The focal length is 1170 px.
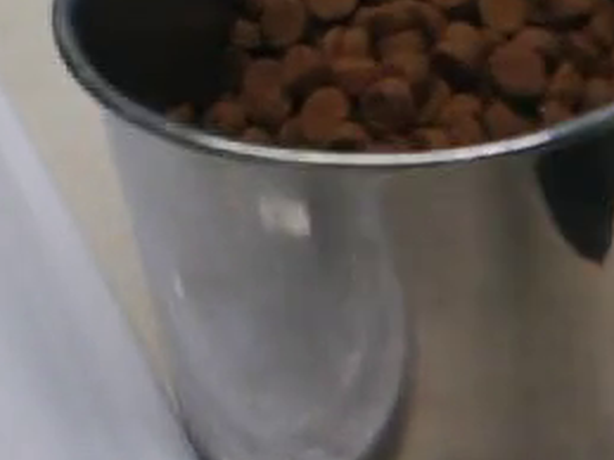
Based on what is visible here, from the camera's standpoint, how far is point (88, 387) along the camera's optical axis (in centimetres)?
18.4

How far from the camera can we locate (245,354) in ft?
0.440

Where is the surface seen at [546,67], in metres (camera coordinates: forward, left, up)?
(0.147, -0.030, 0.021)

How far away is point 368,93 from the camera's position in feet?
0.497

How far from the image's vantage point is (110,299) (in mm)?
193

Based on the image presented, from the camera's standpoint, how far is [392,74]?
153mm

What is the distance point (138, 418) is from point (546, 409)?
0.066m

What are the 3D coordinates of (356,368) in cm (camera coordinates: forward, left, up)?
(12.7, -0.5, -1.5)

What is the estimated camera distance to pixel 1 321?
0.665 ft

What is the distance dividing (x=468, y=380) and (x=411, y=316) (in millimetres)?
12

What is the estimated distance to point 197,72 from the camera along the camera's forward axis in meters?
0.167

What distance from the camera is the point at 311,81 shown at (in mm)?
160

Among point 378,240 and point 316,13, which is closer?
point 378,240

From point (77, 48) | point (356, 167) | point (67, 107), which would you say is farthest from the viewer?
point (67, 107)

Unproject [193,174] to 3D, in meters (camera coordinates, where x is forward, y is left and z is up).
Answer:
(0.116, 0.011, 0.006)

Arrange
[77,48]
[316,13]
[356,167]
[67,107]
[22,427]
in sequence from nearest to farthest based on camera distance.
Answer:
[356,167] < [77,48] < [316,13] < [22,427] < [67,107]

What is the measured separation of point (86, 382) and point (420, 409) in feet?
0.235

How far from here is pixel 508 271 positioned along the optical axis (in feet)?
0.383

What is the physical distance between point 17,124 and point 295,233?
137 mm

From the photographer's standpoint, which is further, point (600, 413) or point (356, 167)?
point (600, 413)

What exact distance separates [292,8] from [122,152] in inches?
1.92

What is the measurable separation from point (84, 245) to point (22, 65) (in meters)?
0.082

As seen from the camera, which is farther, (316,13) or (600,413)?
(316,13)
